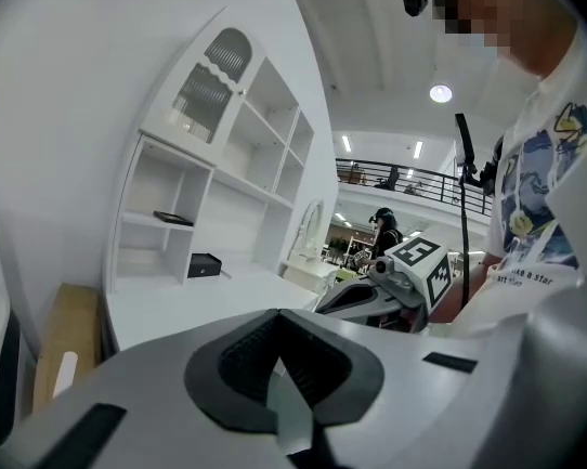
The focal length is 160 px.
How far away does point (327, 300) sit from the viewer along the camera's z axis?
0.207m

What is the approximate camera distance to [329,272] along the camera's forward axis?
1818 mm

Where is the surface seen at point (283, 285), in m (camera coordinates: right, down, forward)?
(-0.060, 0.309, 0.965)

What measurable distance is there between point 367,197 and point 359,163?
1229 millimetres

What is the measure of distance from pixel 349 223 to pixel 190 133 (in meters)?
5.911

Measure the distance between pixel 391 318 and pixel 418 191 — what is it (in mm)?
5464

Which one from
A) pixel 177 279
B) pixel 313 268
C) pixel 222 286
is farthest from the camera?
pixel 313 268

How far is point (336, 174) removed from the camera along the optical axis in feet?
7.984

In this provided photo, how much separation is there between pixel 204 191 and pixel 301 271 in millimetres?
1262

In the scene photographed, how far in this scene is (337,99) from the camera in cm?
406.1

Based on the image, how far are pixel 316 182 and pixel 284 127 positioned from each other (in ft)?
3.408

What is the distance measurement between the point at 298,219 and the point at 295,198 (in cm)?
57.7

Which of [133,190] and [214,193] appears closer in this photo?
[133,190]

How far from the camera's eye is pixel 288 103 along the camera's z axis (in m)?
0.857

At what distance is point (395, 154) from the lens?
4578 millimetres

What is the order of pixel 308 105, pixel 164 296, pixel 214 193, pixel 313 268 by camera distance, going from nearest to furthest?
pixel 164 296 < pixel 214 193 < pixel 308 105 < pixel 313 268

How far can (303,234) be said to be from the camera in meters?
1.861

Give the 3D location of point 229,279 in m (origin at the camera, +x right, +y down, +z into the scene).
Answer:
(-0.327, 0.236, 0.784)

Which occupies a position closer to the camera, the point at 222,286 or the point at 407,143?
the point at 222,286

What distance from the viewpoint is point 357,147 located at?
4.963m

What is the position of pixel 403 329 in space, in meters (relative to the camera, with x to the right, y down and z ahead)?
(0.147, 0.127, 0.180)

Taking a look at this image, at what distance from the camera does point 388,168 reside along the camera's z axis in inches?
178.28

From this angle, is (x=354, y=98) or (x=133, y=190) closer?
(x=133, y=190)
